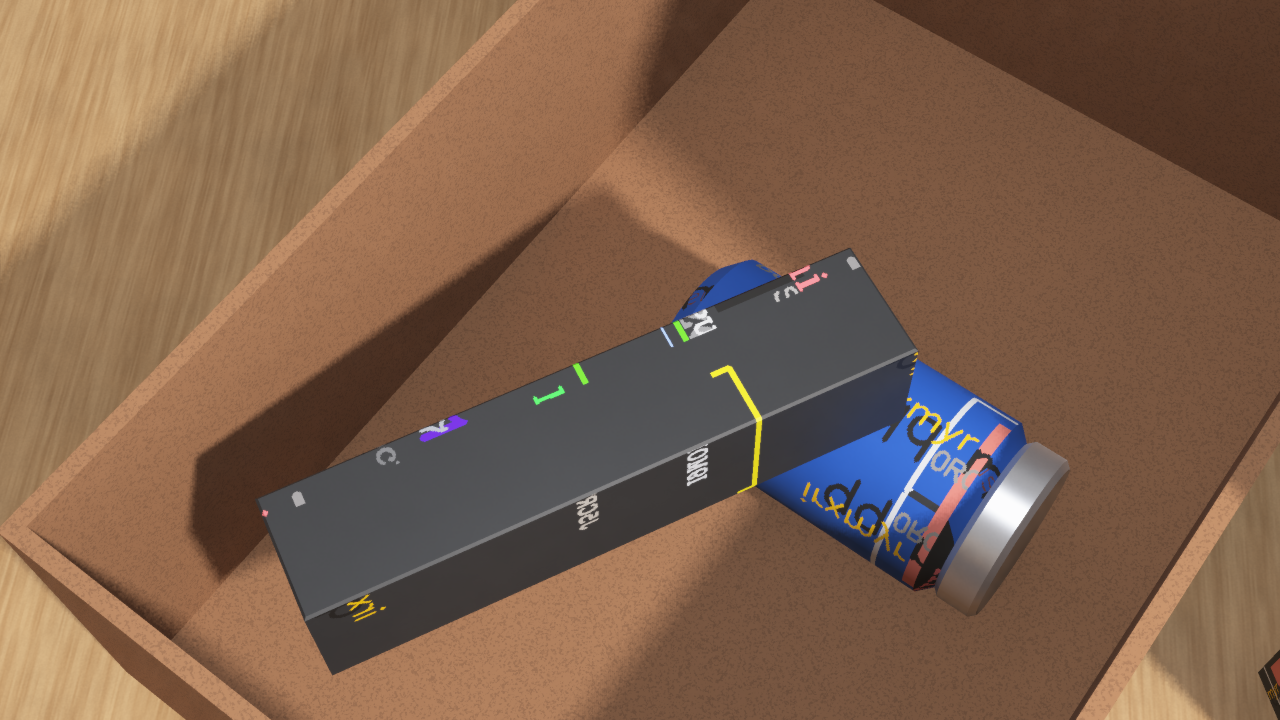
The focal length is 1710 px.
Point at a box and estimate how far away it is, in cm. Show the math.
Location: (588, 458)
Edge pixels: (291, 588), (901, 326)
Size in the image = √((901 - 291)² + (588 - 326)²) = 664 px
Real size ≈ 18.4 cm
Depth = focal length × real size / size in the image = 1710 × 18.4 / 664 = 47.4 cm
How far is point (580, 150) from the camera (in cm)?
62.2
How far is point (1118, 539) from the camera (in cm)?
56.9
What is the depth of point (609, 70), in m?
0.60
